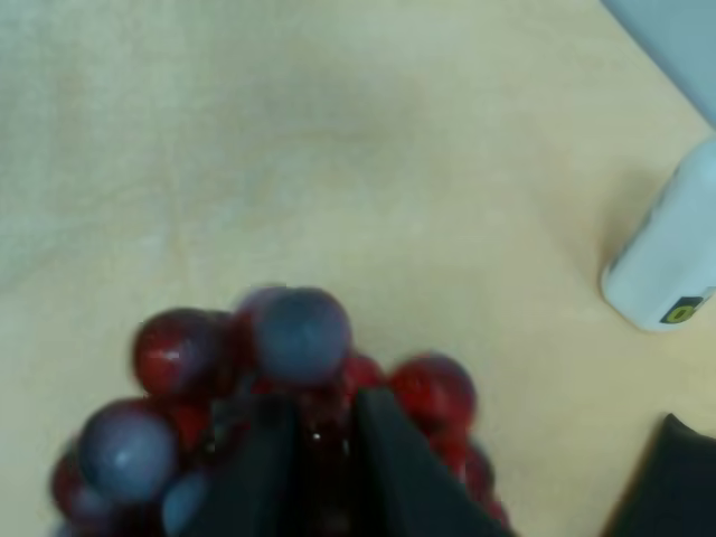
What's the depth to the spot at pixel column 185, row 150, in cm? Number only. 39.4
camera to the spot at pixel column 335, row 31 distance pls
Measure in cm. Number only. 46.8
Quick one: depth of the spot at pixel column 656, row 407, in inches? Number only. 13.1
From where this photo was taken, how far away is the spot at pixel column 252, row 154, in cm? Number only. 39.8
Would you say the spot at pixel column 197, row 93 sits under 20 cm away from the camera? No
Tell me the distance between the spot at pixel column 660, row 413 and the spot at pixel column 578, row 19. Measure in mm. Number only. 309
